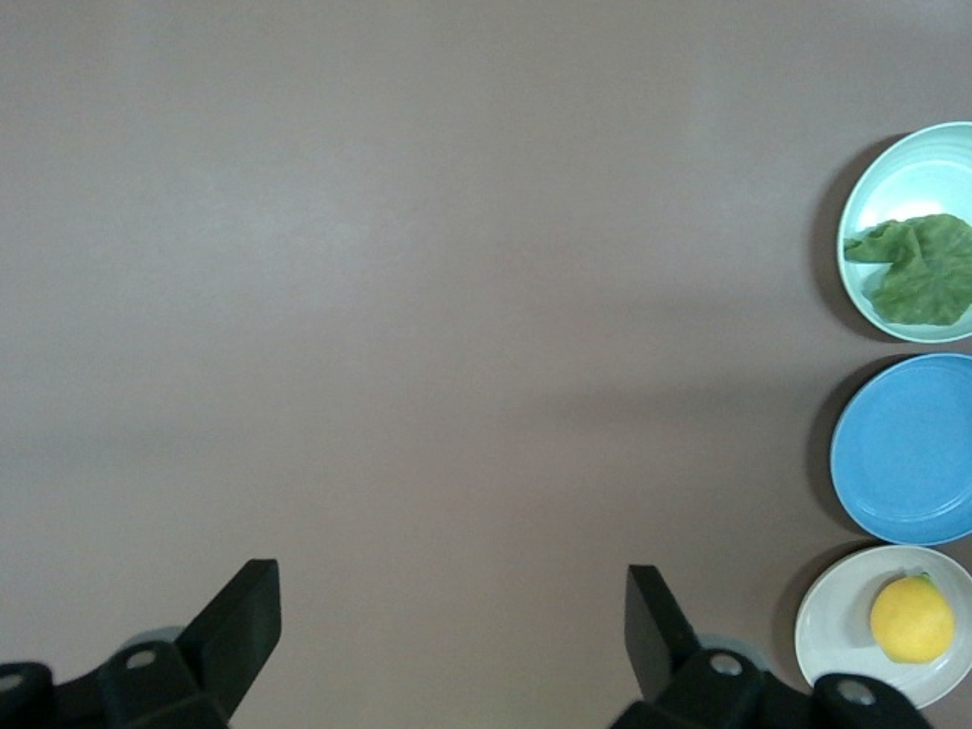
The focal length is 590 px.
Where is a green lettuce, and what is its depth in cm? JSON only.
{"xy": [927, 284], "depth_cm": 55.3}
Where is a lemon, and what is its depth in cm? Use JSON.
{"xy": [913, 618], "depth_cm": 58.2}
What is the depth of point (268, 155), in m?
0.542
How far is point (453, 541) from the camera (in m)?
0.609
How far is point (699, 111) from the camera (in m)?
0.542
